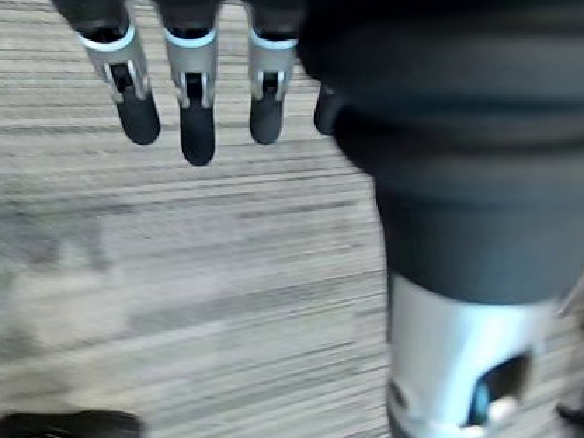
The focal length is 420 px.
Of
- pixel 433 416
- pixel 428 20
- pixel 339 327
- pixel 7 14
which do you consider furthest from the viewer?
pixel 339 327

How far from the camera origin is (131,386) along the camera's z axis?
53.1 centimetres

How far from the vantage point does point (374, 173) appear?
2.62 inches

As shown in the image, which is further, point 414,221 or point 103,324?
point 103,324

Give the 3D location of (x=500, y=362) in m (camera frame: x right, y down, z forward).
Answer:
(0.034, 0.024, 0.074)

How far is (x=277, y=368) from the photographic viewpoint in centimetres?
63.9

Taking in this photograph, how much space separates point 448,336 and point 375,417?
2.399 ft

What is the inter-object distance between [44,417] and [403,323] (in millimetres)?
552

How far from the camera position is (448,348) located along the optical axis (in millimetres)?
77

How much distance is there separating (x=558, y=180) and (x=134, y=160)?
54.5 cm

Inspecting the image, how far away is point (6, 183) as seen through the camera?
1.536ft

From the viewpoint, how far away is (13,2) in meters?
0.483

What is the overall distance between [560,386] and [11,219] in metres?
1.096

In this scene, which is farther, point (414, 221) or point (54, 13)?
point (54, 13)

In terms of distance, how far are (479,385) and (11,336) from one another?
1.779ft

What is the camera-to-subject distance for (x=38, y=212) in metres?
0.483

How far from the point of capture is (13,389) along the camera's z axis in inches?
18.28

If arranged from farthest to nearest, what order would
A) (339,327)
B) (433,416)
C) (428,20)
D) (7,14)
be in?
(339,327) > (7,14) > (433,416) > (428,20)

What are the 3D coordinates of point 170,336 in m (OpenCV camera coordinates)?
(-0.165, 0.159, 0.559)

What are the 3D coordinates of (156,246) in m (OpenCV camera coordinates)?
(-0.182, 0.036, 0.551)

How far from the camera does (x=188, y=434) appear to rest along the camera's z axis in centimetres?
56.9

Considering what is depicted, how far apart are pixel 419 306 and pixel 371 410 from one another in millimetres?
722

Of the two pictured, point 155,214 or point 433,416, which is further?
point 155,214
